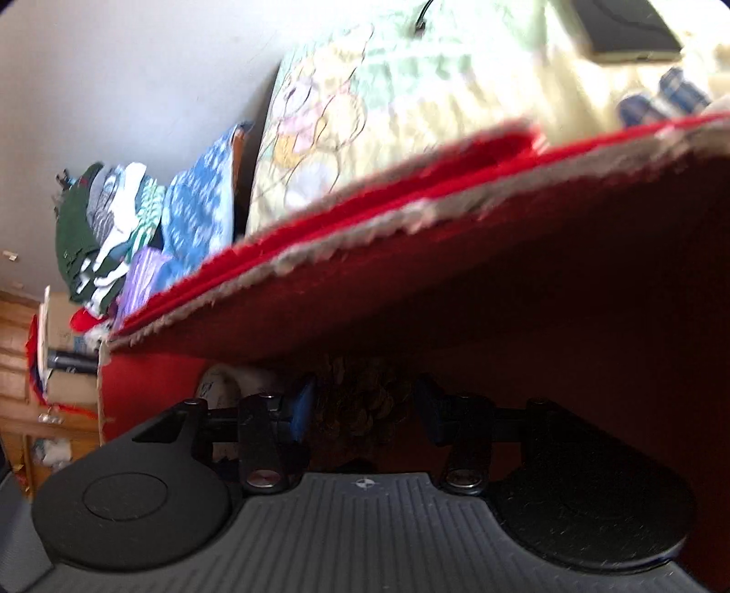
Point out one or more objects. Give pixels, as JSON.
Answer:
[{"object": "pinecone", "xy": [361, 406]}]

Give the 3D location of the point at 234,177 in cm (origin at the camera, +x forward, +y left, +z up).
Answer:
(43.1, 18.4, 16.6)

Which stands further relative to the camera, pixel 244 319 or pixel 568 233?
pixel 244 319

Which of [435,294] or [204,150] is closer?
[435,294]

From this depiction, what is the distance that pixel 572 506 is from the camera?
0.141 feet

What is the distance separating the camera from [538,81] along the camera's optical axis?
0.552 ft

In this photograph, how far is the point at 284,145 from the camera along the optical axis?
0.319m

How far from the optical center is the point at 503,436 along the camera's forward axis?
0.084 m

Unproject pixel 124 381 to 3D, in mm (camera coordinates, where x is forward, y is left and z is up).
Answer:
(172, 154, -55)

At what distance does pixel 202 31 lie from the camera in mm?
340

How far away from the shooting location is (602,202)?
43mm

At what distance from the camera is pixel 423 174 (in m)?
0.051

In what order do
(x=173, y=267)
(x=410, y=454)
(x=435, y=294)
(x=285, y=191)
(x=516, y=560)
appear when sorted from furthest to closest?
1. (x=173, y=267)
2. (x=285, y=191)
3. (x=410, y=454)
4. (x=435, y=294)
5. (x=516, y=560)

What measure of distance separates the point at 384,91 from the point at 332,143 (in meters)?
0.064

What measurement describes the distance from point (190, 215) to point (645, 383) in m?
0.567

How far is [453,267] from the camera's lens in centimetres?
6.9

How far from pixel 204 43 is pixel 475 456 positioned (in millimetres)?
573
